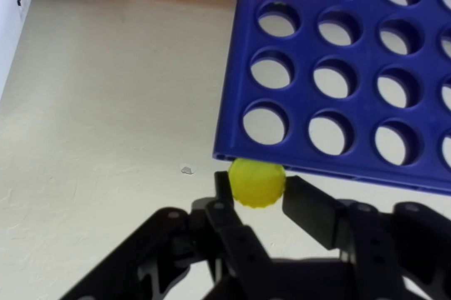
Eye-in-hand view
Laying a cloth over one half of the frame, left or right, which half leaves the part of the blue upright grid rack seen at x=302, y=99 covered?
right
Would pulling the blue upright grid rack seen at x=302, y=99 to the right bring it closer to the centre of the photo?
no
